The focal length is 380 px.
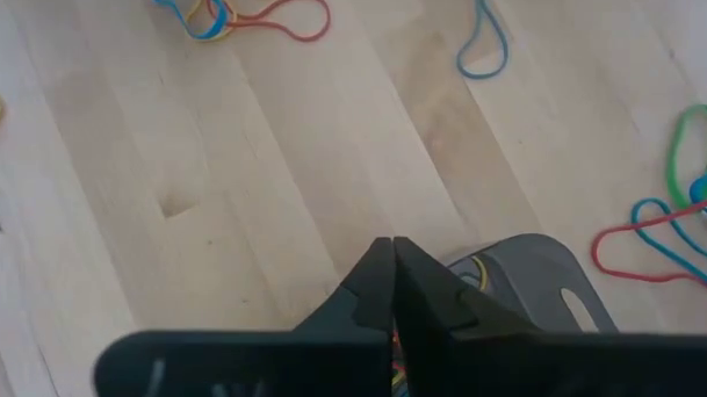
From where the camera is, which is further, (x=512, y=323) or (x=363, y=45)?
(x=363, y=45)

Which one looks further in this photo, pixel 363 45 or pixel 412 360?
pixel 363 45

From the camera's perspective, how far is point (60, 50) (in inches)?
10.87

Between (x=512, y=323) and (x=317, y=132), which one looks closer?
(x=512, y=323)

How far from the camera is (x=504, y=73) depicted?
268 mm

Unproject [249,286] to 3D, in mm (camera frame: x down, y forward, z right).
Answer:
(60, 255, -71)

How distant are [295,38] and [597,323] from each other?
0.284 m

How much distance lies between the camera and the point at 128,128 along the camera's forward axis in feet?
0.882

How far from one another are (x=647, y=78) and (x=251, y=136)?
0.931ft

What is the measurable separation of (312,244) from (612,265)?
0.664ft

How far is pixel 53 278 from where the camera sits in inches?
10.16

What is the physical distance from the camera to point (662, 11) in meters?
0.271

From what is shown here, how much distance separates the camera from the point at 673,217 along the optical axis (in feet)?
0.830

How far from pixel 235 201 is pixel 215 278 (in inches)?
2.13

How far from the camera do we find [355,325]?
0.198 ft

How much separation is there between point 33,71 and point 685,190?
18.65 inches

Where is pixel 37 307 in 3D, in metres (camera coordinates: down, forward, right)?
(0.075, 0.256, -0.218)

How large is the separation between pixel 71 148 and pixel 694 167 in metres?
0.439

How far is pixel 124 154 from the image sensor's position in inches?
10.50

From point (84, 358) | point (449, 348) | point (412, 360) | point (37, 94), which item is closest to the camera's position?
point (449, 348)

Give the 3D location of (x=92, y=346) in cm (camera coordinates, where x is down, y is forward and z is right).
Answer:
(10.1, 25.3, -17.8)

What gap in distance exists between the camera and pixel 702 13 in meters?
0.270

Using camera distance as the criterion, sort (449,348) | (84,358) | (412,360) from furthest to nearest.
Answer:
1. (84,358)
2. (412,360)
3. (449,348)
